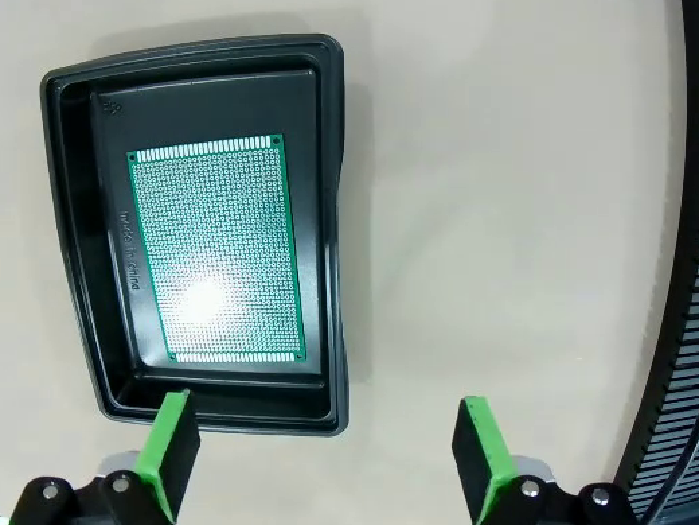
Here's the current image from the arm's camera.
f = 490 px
Prompt: If you stretched a string from the point at [546, 232] straight to the point at [514, 513], how long would it be? [centimetres]
Response: 17.2

Prompt: Range to the point at [495, 43]? [centimetres]
Response: 19.8

Prompt: Order the point at [542, 489] and the point at [381, 119] by distance to the camera: which is closest?
Response: point at [542, 489]

Prompt: I want to know how far the point at [514, 28] is from the camera. [centimetres]
Response: 19.5

Prompt: The point at [546, 232] vs the point at [514, 513]: is the first one farther from the camera?
Response: Yes

Prompt: What's the length of the vector from the point at [495, 43] to the point at [514, 28]? [centimetres]
Response: 1.2

Prompt: distance the point at [381, 119] and the point at [542, 489]
[centimetres]
Response: 16.9

Prompt: For this image, determine the depth of the point at [59, 444]. [centimetres]
Response: 29.4

